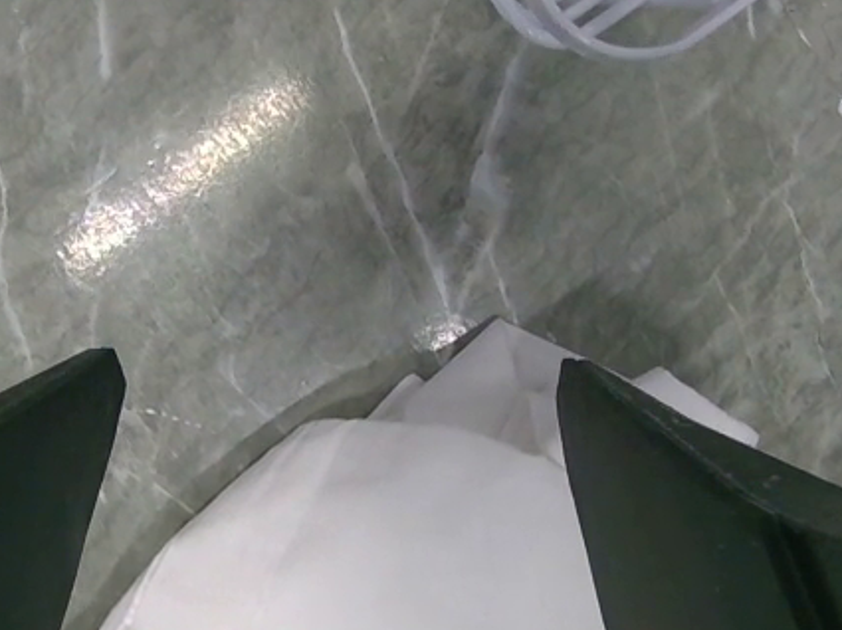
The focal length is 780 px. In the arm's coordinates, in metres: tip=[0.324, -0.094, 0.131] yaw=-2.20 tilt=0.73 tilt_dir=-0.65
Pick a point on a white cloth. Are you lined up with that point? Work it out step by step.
White cloth: at (385, 591)
Going straight down, the gripper lands at: (347, 280)
Error right in the image ≈ 0.013 m
Error up in the image ≈ -0.092 m
Image right, in the arm's axes = (cos(yaw), sin(yaw)) = (cos(-2.20), sin(-2.20)) = (-0.589, -0.808)
Image up, in the arm's axes = (-sin(yaw), cos(yaw)) = (0.808, -0.589)
Move = error right × image right + error up × image up = 0.013 × (-0.589, -0.808) + (-0.092) × (0.808, -0.589) = (-0.082, 0.044) m
Goal = tip + move = (0.324, -0.094) + (-0.082, 0.044) = (0.242, -0.050) m
Length of the move = √((-0.082)² + 0.044²) = 0.093 m
Lined up (within 0.02 m)? 0.093 ≥ 0.02, so no
